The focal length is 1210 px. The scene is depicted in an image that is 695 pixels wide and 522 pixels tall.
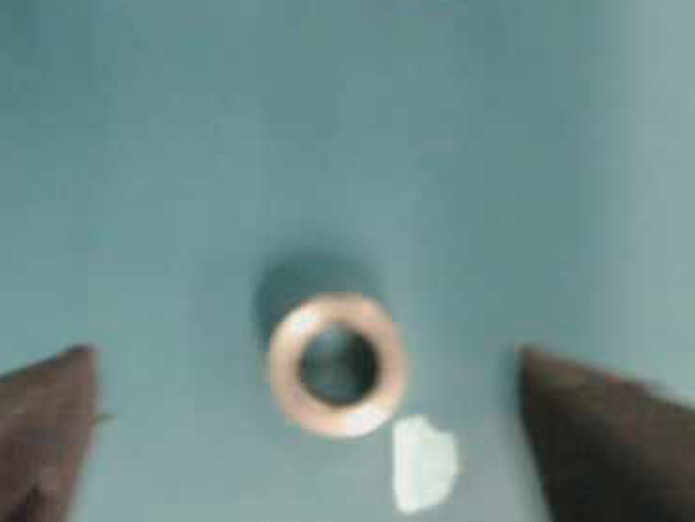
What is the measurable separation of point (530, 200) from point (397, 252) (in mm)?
26

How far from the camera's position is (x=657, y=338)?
0.223 metres

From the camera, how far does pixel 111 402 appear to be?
0.224 m

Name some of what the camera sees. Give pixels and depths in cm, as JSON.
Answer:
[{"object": "washer", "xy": [337, 364], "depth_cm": 22.3}]

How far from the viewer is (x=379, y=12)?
218 millimetres

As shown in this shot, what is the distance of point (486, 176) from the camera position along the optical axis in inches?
8.67

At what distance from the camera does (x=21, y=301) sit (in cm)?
22.2

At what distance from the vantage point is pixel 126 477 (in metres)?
0.225

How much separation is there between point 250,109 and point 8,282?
0.179 ft

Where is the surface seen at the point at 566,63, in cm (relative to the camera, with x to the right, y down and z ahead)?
(3.9, -3.5, 21.8)

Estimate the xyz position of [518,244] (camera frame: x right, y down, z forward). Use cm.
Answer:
(3.1, -0.3, 22.1)

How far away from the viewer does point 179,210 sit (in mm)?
221

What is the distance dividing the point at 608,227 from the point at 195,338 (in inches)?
3.08

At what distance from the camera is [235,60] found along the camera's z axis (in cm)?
21.9
